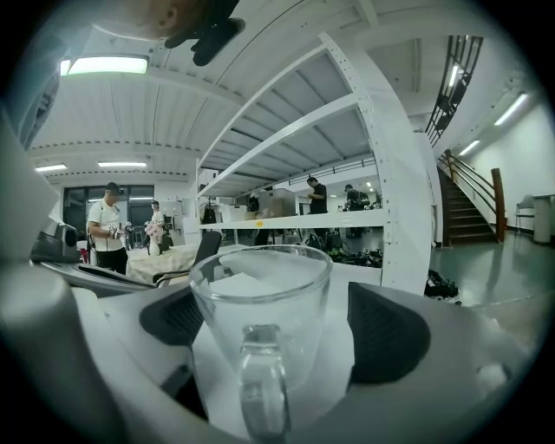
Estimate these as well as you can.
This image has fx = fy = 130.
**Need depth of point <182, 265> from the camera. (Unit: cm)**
110.5

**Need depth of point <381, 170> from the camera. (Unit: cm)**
30.1

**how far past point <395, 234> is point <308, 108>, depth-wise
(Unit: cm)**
52.3

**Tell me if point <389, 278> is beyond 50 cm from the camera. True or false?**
False.

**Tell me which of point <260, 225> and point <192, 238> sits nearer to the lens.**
point <260, 225>

